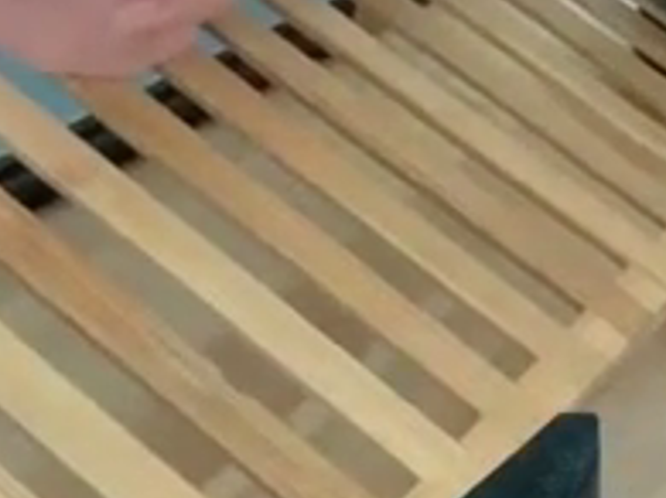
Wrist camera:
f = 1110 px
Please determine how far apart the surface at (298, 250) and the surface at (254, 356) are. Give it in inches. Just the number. 1.3
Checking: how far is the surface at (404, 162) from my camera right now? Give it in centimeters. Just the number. 34.9
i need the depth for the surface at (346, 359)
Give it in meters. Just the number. 0.295
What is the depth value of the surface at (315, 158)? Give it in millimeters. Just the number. 341
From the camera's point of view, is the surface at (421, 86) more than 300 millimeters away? yep
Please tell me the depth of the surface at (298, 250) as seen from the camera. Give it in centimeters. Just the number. 31.6
